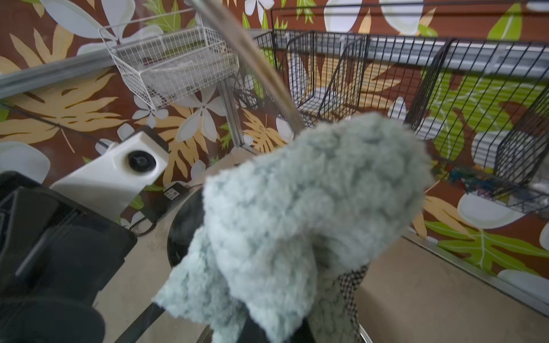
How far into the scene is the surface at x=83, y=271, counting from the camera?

Approximately 4.2 inches.

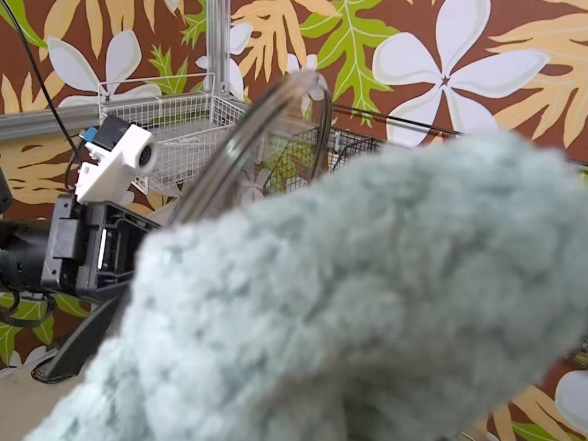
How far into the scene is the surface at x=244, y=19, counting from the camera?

Approximately 31.4 inches.

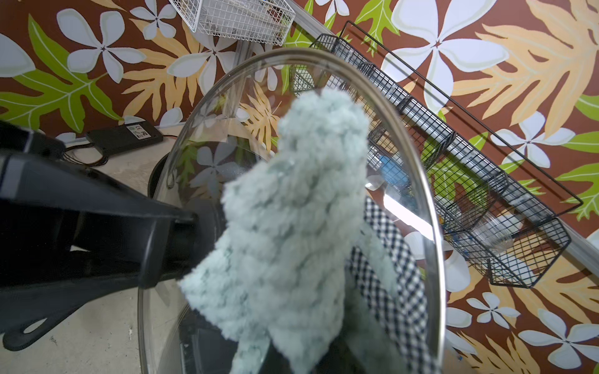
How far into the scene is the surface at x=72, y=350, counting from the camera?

Approximately 11.7 inches.

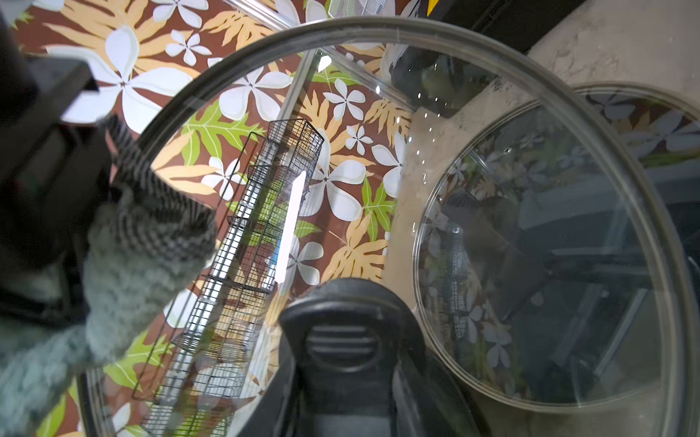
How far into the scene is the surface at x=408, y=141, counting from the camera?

Approximately 31.6 inches.

